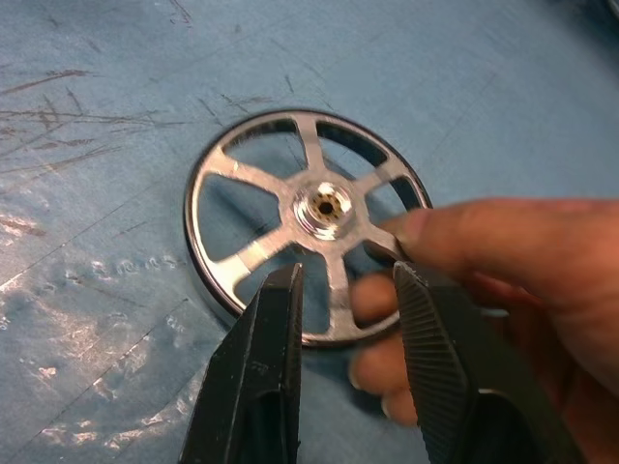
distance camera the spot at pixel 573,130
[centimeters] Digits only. 27.9
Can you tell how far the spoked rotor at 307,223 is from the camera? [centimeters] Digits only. 11.9
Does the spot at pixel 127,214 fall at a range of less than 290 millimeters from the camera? Yes
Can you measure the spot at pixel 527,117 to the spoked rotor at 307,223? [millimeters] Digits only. 223
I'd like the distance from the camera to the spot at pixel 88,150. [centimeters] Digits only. 13.4
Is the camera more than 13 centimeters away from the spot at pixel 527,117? Yes
